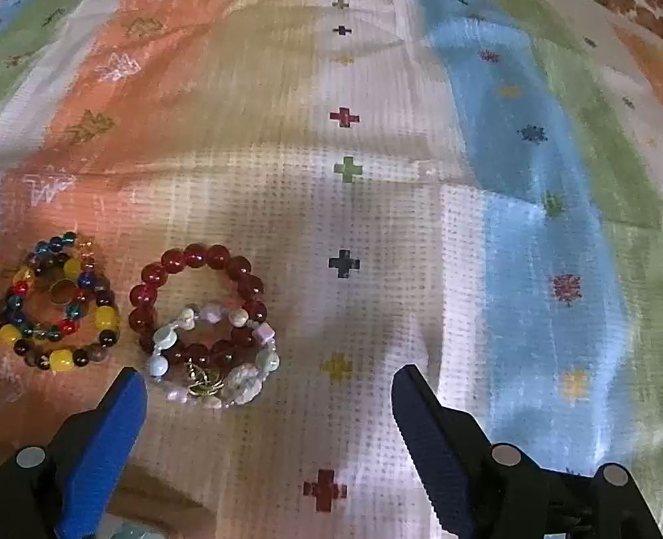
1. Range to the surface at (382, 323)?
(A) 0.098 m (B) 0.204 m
B
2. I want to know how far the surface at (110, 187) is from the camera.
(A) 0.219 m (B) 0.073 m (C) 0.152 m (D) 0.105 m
A
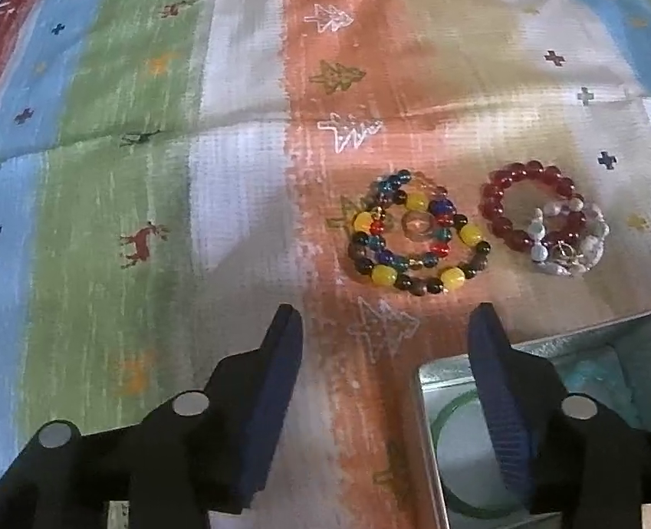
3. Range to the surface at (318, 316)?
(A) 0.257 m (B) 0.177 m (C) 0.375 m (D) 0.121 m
A
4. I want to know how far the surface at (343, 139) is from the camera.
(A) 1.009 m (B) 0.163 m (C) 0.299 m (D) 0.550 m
C
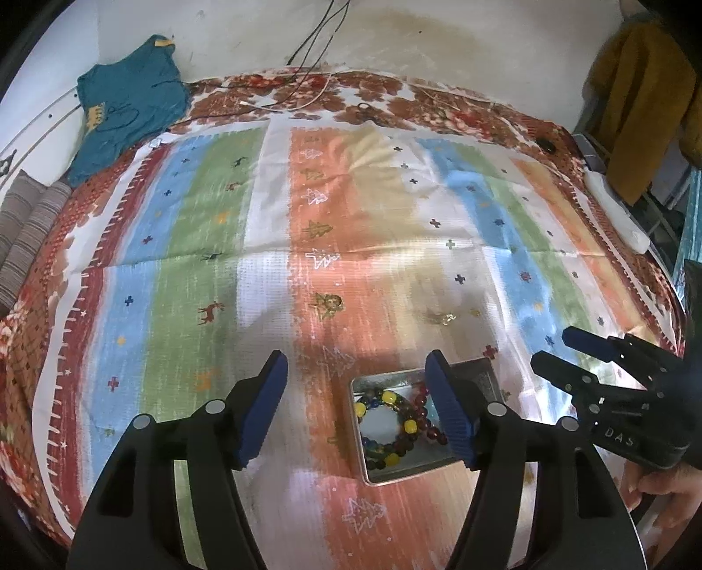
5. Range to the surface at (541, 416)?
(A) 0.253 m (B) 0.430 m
A
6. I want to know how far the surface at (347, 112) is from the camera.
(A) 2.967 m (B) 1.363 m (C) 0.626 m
C
